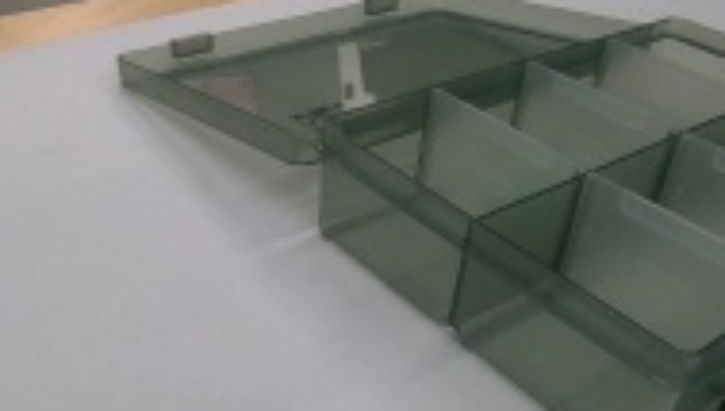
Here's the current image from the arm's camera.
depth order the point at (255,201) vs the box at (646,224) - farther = The point at (255,201).
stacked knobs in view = No.
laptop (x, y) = No laptop in this image.
